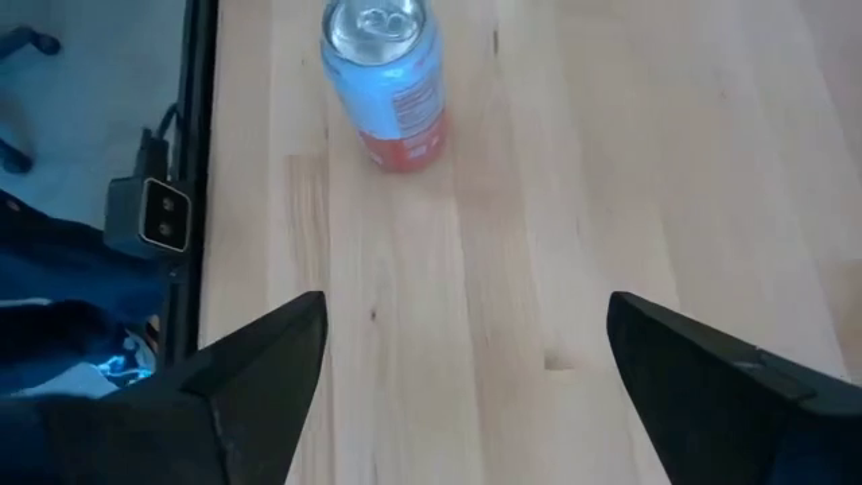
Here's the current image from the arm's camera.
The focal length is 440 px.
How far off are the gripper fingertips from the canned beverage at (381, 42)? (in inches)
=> I estimate 6.4 inches.
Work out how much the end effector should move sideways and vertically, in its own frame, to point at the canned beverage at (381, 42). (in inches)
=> Move the gripper 1.4 inches to the left and 2.8 inches up.
